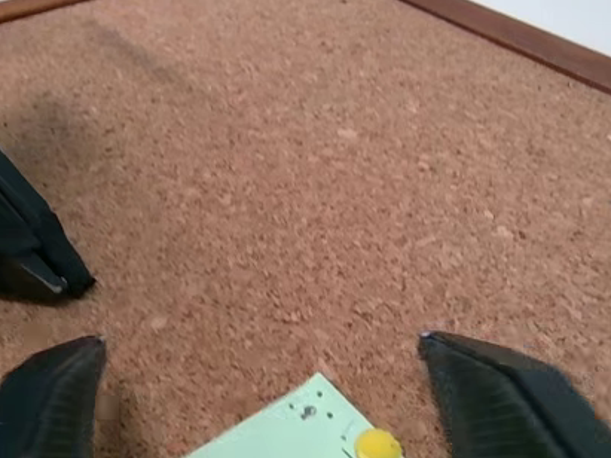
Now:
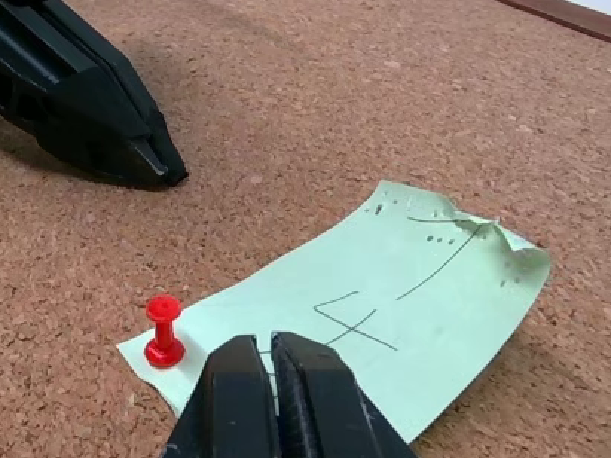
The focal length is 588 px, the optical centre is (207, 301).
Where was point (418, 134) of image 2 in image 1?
[370, 244]
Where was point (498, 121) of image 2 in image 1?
[471, 220]
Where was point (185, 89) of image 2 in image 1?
[94, 178]
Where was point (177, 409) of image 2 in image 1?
out of view
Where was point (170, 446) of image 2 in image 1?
on the gripper
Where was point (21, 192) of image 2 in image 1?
out of view
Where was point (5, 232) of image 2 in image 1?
out of view
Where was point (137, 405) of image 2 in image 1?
out of view
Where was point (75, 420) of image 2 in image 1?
out of view
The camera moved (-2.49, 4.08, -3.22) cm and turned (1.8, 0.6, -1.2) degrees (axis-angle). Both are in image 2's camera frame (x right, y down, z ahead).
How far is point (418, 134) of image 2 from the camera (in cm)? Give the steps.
Match in image 1: (370, 244)
Lens distortion: small
With the camera's turn undone = (370, 244) rotated by (-1.8, -0.6, 1.2) degrees = (364, 266)
Parallax in y = 266 - 134 = 132 px
Pixels from centre = 266 - 301 = -35 px
Depth = (focal length × move down - pixels from centre × move ahead) / parallax = (588 × 4.08 - (-35) × (-3.22)) / 132 = (2399.04 - 112.7) / 132 = 2286.34 / 132 = 17.3 cm
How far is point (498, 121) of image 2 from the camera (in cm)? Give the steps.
Match in image 1: (471, 220)
Lens distortion: small
With the camera's turn undone = (471, 220) rotated by (-1.8, -0.6, 1.2) degrees = (464, 245)
Parallax in y = 245 - 121 = 124 px
Pixels from centre = 245 - 301 = -56 px
Depth = (focal length × move down - pixels from centre × move ahead) / parallax = (588 × 4.08 - (-56) × (-3.22)) / 124 = (2399.04 - 180.32) / 124 = 2218.72 / 124 = 17.9 cm
